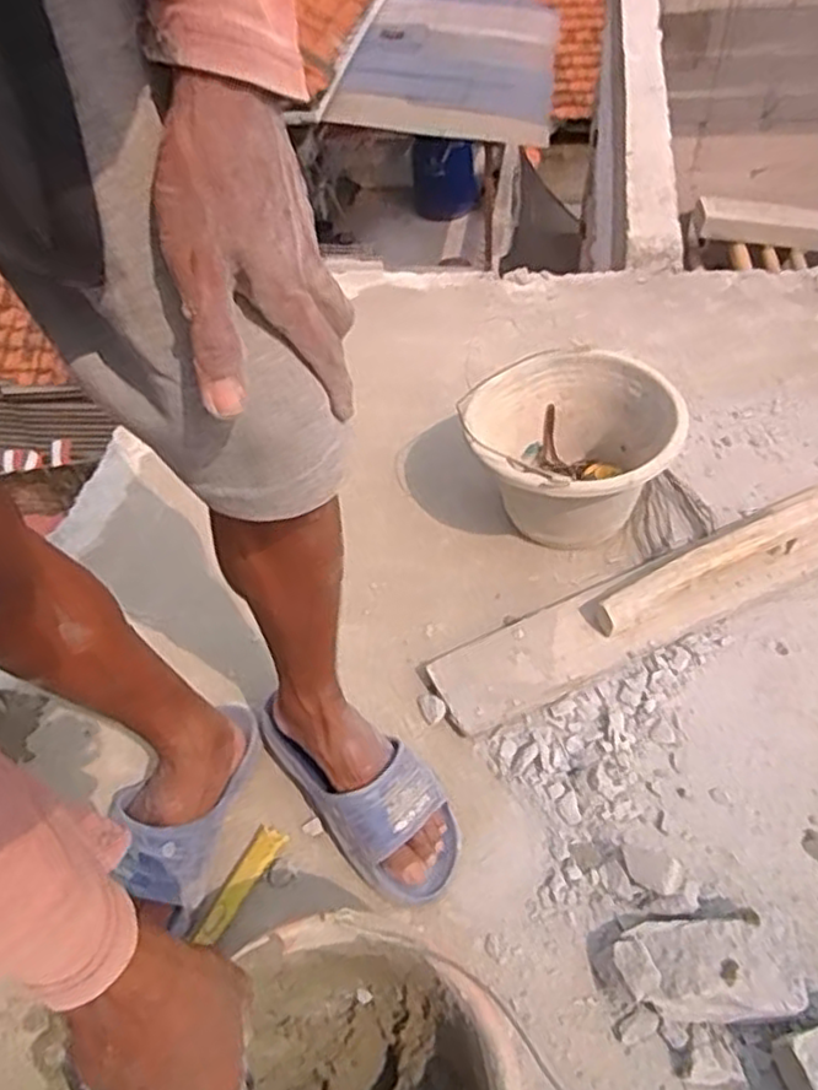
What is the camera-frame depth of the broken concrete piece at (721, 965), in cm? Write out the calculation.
Edges: (613, 970), (803, 977)
Actual size across the view ~ 16.6 cm
Size in the image = sqrt((803 - 613)**2 + (977 - 970)**2) = 190 px
Focal length ~ 810 px
Depth = focal length * actual size / size in the image = 810 * 16.6 / 190 = 70.8 cm
